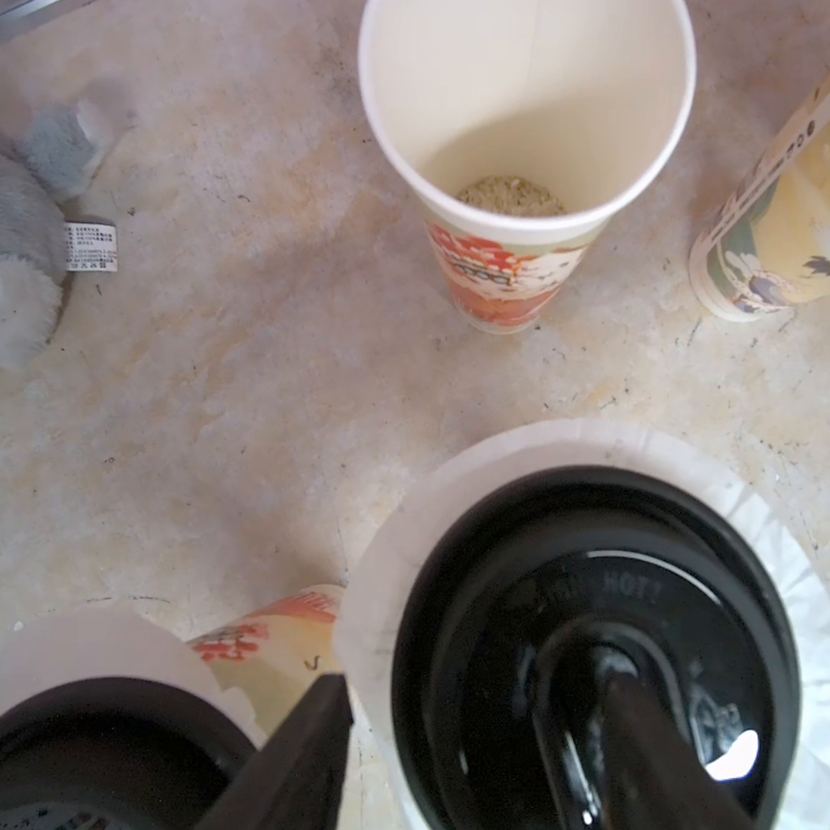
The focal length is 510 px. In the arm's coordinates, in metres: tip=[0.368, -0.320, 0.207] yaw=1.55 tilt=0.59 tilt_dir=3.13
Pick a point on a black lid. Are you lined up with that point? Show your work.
Black lid: pixel (586, 562)
Going straight down, the gripper lands at: (471, 692)
Gap right in the image ~ 0.023 m
Gap up in the image ~ 0.023 m
Image right, in the arm's axes = (cos(yaw), sin(yaw)) = (cos(1.55), sin(1.55)) = (0.021, 1.000)
Image up, in the arm's axes = (-sin(yaw), cos(yaw)) = (-1.000, 0.021)
Move = gap right * image right + gap up * image up = 0.023 * (0.021, 1.000) + 0.023 * (-1.000, 0.021) = (-0.023, 0.023) m
Target = tip + move = (0.368, -0.320) + (-0.023, 0.023) = (0.345, -0.297) m
Length of the move = sqrt((-0.023)**2 + 0.023**2) = 0.033 m
Lined up (within 0.02 m)? 0.033 >= 0.02, so no
